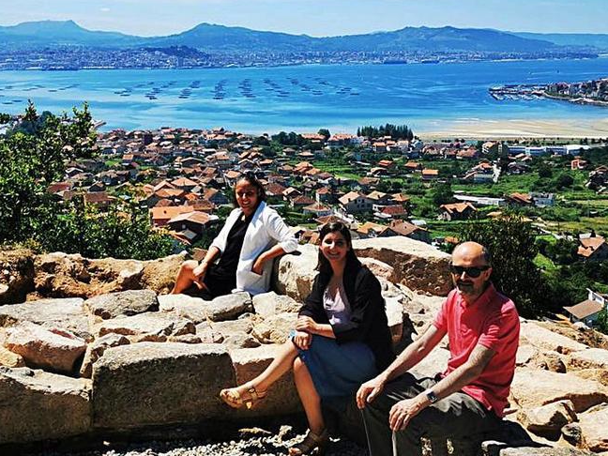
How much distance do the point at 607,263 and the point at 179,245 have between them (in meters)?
33.7

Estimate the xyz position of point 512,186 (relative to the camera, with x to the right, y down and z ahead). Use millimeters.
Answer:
(18484, -3721, 76527)

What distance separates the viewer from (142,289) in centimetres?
755

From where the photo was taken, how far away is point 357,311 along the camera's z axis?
4.98 m

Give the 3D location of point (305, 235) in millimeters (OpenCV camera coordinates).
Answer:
(9, 106, 11086)

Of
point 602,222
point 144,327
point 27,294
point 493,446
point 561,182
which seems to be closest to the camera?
point 493,446

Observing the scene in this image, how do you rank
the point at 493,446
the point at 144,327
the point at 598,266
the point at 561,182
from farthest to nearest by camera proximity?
the point at 561,182, the point at 598,266, the point at 144,327, the point at 493,446

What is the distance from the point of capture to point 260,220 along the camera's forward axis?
23.2 ft

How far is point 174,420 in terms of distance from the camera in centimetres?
523

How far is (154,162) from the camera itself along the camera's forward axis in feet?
258

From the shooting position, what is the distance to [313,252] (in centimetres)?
763

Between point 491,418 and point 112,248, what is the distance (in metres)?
8.42

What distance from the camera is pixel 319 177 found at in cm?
7596

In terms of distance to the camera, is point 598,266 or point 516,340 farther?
point 598,266

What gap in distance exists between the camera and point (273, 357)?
215 inches

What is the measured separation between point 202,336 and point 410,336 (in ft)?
4.98

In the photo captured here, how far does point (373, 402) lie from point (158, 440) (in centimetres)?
152

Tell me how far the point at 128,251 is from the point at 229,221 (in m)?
4.95

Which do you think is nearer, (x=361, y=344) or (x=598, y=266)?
(x=361, y=344)

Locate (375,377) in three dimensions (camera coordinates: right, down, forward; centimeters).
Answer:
(41, 86, 482)

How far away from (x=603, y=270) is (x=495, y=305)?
143ft

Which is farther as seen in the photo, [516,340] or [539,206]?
[539,206]

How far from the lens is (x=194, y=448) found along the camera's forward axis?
16.9 ft
